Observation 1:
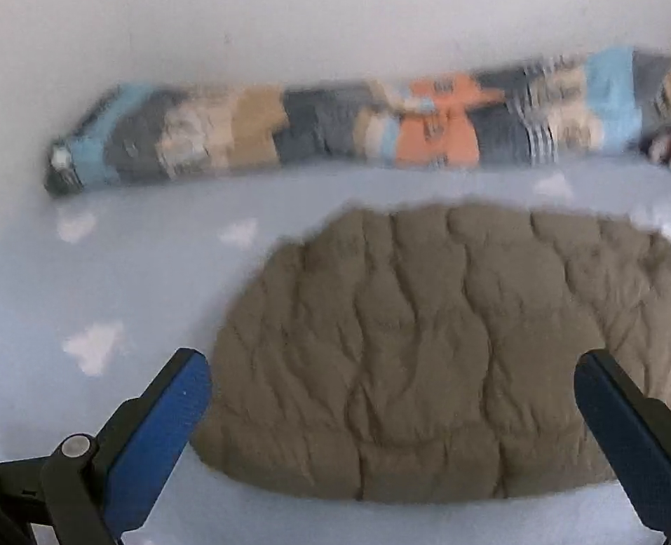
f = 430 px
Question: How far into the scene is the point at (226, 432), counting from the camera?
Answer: Approximately 298 millimeters

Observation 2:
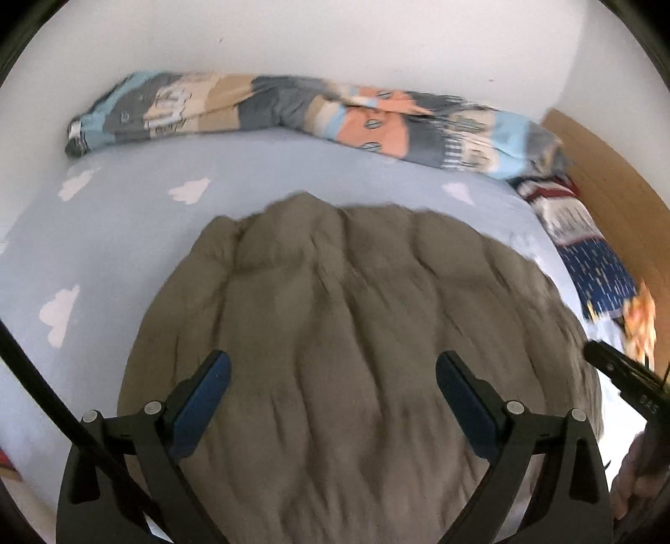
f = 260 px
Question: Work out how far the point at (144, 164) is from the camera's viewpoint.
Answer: Approximately 438 millimeters

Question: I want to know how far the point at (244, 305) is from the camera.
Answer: Approximately 165 millimeters

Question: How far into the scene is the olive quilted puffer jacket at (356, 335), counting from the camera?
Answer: Approximately 159 millimeters

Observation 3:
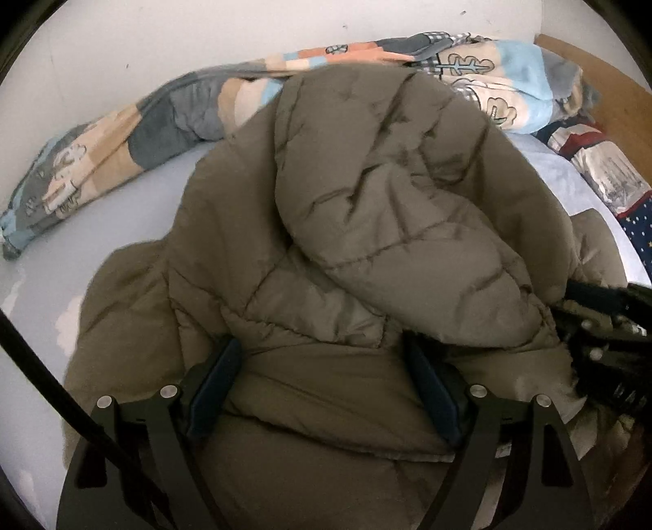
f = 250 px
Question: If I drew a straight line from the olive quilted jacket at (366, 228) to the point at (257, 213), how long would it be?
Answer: Approximately 51 millimeters

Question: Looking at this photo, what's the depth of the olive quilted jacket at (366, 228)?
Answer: Approximately 88 millimeters

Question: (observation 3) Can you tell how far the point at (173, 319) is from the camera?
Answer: Approximately 111 millimeters

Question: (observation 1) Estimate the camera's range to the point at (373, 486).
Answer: Approximately 283 millimeters

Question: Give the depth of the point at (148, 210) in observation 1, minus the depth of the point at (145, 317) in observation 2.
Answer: 678 millimeters

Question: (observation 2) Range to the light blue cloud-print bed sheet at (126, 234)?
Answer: Approximately 307 millimeters

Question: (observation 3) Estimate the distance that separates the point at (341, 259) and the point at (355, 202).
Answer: Approximately 22 millimeters

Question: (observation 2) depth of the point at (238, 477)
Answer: Approximately 107 millimeters

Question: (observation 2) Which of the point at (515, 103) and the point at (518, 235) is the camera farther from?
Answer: The point at (515, 103)

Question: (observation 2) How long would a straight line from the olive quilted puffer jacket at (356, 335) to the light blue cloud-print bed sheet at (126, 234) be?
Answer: Approximately 389 millimeters

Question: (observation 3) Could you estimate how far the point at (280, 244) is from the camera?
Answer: Approximately 113 millimeters

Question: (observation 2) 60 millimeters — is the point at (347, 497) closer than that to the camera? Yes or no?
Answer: No

